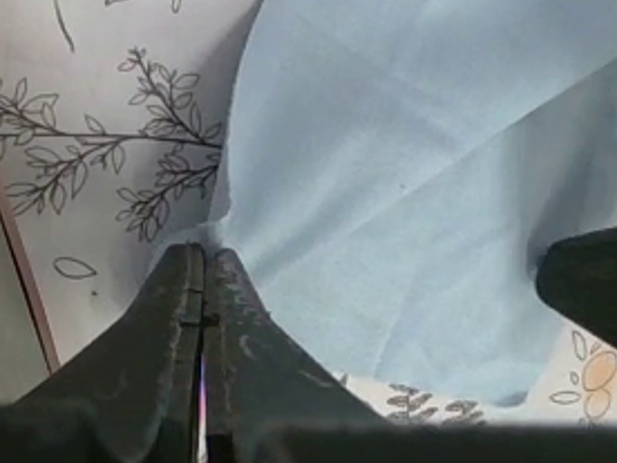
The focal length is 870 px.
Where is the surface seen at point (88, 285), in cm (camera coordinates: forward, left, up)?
(15.7, 4.0, -1.0)

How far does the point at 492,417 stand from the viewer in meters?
0.226

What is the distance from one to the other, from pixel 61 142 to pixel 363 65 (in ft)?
0.196

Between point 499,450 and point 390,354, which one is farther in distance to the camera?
point 390,354

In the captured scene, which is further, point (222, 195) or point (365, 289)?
point (365, 289)

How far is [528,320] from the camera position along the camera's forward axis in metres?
0.218

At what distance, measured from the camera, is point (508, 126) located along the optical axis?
18.4 cm

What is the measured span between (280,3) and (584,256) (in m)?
0.090

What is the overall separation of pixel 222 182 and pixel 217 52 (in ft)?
0.078

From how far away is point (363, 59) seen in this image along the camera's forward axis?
0.168 metres

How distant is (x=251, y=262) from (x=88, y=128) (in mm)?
40

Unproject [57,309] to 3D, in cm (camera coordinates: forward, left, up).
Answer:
(15.5, 4.5, -1.4)

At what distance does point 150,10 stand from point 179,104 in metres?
0.018

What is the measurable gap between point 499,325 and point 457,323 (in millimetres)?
13

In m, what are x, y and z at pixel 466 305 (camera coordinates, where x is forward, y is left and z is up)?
(0.207, -0.035, -0.016)

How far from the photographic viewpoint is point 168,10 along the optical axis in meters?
0.149

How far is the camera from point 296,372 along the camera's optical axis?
9.3 cm

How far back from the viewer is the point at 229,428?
75mm

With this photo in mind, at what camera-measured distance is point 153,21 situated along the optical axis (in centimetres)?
14.8

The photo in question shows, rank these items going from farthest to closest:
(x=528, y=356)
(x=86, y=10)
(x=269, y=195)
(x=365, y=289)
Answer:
1. (x=528, y=356)
2. (x=365, y=289)
3. (x=269, y=195)
4. (x=86, y=10)

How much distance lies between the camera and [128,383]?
87 millimetres

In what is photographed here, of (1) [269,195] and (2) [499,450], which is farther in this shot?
(1) [269,195]

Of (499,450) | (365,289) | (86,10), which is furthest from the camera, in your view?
(365,289)
